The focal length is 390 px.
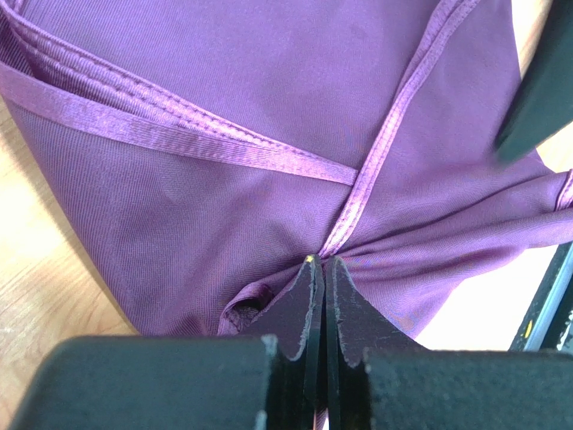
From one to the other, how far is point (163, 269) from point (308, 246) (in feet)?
0.17

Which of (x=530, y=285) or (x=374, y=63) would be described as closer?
(x=374, y=63)

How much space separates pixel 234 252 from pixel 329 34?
0.334 feet

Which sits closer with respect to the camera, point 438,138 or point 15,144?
point 15,144

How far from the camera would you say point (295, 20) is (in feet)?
0.52

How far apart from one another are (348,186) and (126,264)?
0.09 meters

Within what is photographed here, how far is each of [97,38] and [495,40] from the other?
19.7cm

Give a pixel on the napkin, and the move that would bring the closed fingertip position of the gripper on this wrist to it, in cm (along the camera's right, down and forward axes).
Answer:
(234, 98), offset (-3.4, -6.3, -0.2)

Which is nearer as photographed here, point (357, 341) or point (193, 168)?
point (357, 341)

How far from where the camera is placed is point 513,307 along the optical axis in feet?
0.70

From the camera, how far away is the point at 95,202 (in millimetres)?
121

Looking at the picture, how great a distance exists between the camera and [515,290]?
216mm

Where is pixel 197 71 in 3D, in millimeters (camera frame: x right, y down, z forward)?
(-31, -51, 141)

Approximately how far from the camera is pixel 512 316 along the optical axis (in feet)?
0.70

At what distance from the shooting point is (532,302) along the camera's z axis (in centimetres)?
22.5

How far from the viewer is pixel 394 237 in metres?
0.16

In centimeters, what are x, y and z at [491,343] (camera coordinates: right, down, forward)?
(11.5, 7.2, 20.4)

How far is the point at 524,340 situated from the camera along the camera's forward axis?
0.737ft
